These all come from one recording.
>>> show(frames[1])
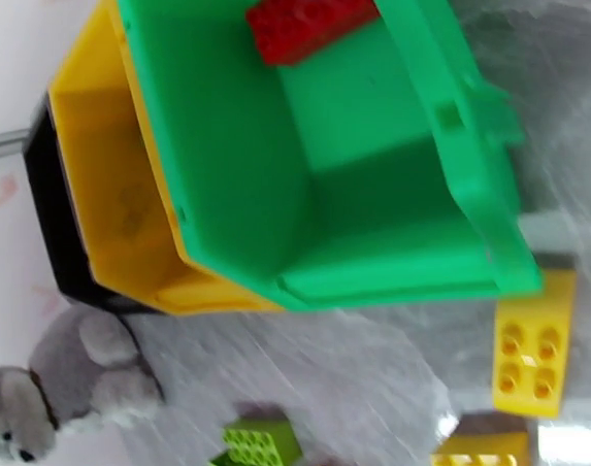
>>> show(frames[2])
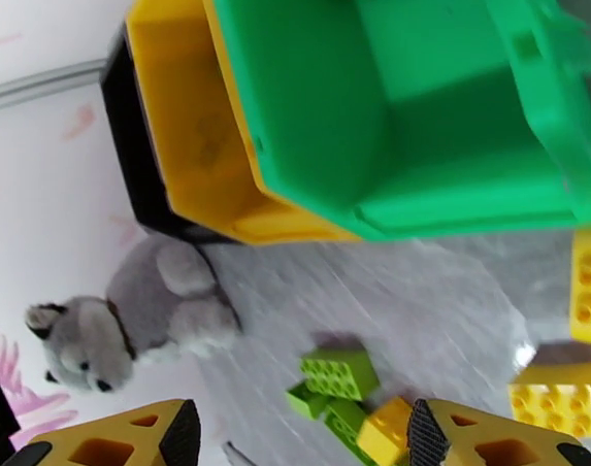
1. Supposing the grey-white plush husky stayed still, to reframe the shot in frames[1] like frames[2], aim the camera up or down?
down
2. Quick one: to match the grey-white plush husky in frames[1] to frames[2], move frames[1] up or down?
up
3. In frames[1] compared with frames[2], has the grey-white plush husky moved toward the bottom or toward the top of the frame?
toward the bottom
